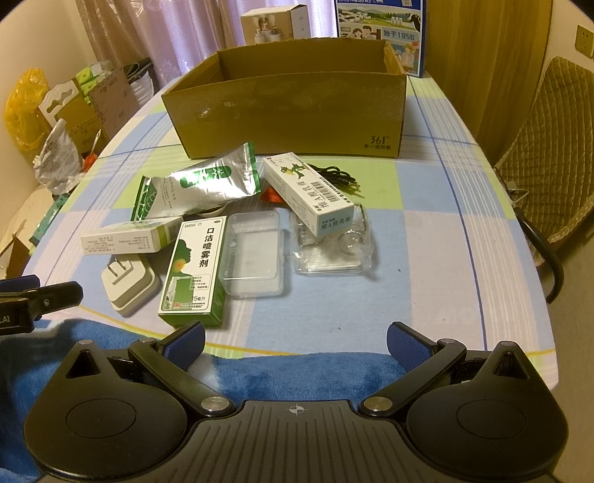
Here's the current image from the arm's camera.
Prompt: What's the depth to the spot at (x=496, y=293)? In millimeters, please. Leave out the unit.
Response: 229

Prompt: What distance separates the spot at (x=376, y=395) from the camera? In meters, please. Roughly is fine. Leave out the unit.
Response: 0.06

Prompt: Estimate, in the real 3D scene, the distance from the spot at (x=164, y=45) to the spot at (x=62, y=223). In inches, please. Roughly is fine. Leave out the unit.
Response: 60

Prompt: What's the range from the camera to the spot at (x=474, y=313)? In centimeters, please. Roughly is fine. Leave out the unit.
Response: 22

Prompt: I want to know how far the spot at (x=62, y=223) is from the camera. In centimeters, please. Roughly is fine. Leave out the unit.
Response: 39

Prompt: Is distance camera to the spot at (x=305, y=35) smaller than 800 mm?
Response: Yes.

